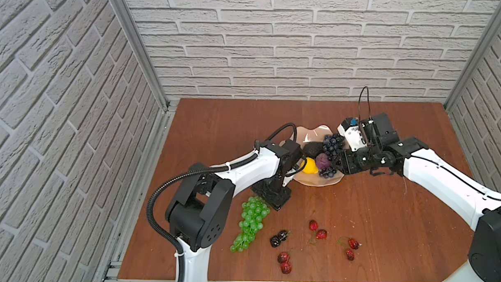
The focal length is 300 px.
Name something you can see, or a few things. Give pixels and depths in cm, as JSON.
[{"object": "purple fake fig", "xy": [322, 160], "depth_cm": 100.1}, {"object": "black fake berry pair", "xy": [275, 240], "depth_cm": 86.0}]
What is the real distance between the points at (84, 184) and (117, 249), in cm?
23.4
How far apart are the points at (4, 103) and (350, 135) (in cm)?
74.8
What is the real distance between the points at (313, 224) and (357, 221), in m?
0.141
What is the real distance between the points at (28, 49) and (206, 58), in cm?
56.3
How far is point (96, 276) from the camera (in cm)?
85.4
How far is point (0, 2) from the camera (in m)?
0.551
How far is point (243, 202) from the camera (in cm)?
90.8
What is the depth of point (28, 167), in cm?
61.9
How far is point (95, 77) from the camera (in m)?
0.832
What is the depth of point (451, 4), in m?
0.968
